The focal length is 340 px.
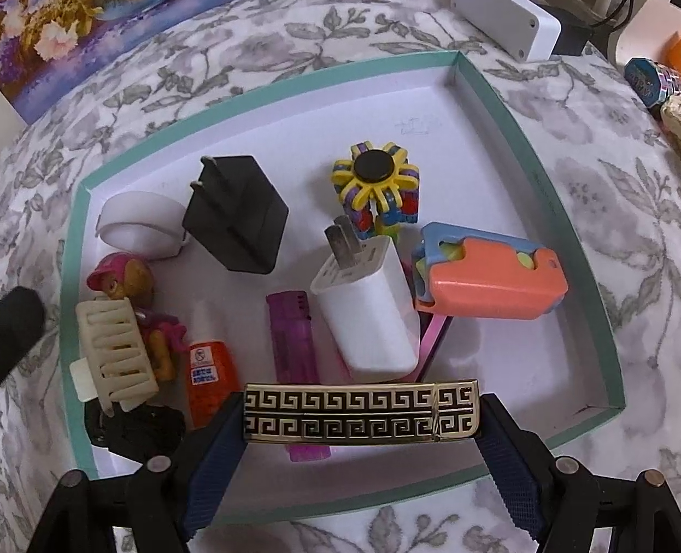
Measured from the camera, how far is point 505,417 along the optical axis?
0.090m

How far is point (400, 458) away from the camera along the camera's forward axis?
0.139 m

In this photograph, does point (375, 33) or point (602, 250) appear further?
point (375, 33)

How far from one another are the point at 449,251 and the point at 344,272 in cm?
4.7

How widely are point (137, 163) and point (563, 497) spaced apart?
11.32 inches

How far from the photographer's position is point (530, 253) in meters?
0.135

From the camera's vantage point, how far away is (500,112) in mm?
164

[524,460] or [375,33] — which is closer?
[524,460]

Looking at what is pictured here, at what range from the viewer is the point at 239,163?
0.139 metres

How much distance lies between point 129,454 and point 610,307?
10.84 inches

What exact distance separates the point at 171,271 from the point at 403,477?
0.173 meters

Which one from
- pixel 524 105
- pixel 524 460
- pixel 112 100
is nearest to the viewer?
pixel 524 460

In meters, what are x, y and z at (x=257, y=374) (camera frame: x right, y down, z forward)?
(-0.042, 0.049, 0.161)

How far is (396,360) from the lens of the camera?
0.116m

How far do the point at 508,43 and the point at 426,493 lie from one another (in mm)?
320

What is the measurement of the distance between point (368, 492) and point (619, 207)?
229 millimetres

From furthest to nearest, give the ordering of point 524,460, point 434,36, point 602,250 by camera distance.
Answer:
point 434,36 > point 602,250 > point 524,460

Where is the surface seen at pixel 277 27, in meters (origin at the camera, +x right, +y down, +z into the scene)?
(-0.065, -0.247, 0.262)

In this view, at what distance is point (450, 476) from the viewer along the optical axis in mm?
122

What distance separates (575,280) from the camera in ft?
0.445

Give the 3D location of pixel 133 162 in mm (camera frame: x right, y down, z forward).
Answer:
(-153, -87, 204)

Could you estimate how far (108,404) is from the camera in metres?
0.111

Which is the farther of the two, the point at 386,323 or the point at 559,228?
the point at 559,228
